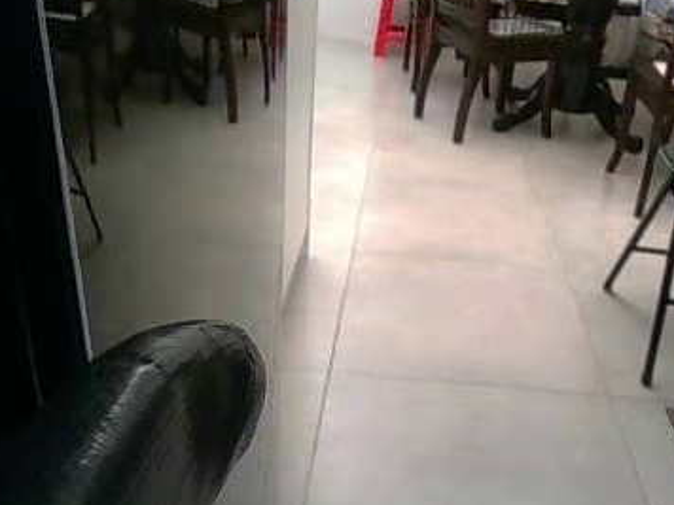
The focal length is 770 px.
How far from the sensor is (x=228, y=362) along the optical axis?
0.093m

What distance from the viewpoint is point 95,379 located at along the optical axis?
3.12 inches

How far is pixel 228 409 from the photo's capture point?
0.300ft

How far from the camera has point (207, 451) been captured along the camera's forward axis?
0.085 metres

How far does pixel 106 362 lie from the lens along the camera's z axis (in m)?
0.083
